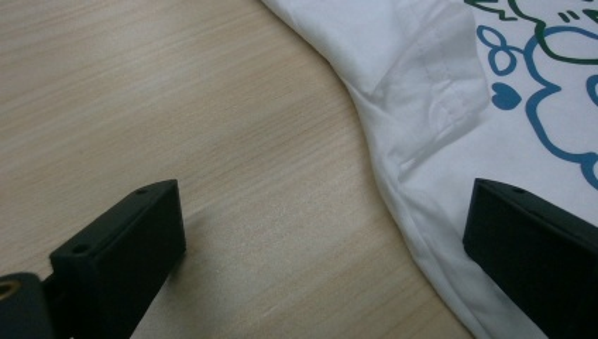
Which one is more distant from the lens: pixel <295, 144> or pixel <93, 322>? Looks like pixel <295, 144>.
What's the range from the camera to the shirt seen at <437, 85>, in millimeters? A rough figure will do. I'd estimate 103 mm.
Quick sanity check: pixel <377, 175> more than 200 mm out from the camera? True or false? False
